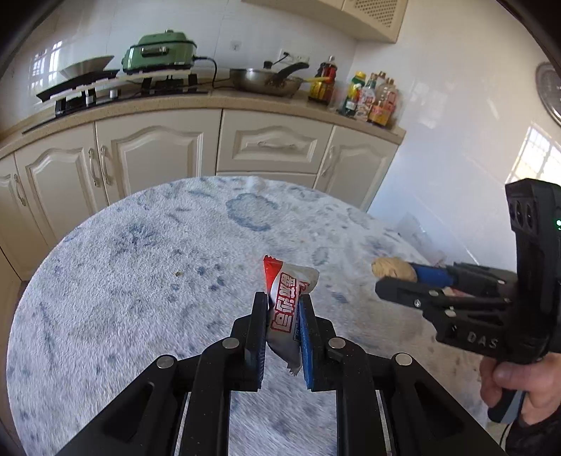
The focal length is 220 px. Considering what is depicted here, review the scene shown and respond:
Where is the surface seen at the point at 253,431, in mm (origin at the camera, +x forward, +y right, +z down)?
(100, -18, 133)

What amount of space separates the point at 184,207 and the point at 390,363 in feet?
0.88

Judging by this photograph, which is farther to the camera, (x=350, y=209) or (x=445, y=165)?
(x=445, y=165)

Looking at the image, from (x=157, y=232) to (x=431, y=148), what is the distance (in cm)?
101.6

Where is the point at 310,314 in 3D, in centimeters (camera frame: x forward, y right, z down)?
(9.5, 1.4, 3.9)

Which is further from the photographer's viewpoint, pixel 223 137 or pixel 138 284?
pixel 223 137

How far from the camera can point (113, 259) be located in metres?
0.18

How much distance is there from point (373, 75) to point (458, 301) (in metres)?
1.10

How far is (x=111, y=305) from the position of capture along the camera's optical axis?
0.467 ft

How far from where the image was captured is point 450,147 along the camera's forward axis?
2.195 feet

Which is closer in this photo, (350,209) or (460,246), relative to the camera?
(350,209)

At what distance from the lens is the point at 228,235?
24.1cm

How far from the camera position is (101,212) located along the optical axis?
0.727 feet

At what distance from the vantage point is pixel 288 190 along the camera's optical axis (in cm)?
34.6

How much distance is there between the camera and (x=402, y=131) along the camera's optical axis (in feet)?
2.87

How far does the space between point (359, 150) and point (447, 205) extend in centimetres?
43.9

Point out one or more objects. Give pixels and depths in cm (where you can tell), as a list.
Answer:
- tabletop (138, 266): 18.1 cm
- steel wok (266, 80): 69.8 cm
- green electric cooker (160, 50)
- crinkled red-and-silver snack wrapper (286, 301): 11.2 cm

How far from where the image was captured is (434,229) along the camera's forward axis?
2.590ft
